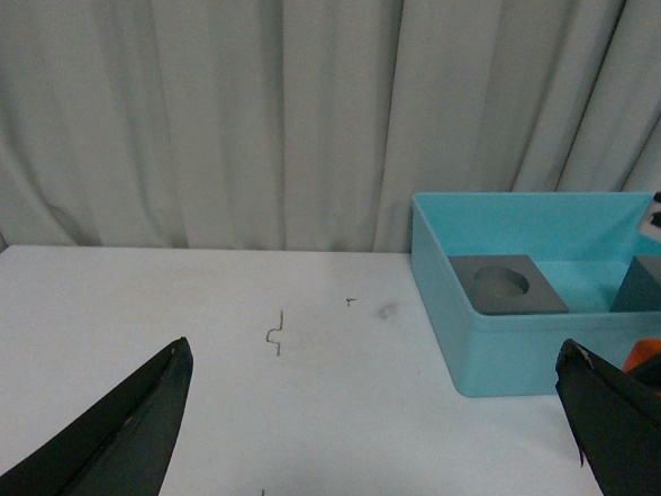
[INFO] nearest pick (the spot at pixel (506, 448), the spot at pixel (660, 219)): spot at pixel (660, 219)
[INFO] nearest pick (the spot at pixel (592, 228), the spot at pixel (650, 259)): spot at pixel (650, 259)
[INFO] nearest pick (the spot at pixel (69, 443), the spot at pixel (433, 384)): spot at pixel (69, 443)
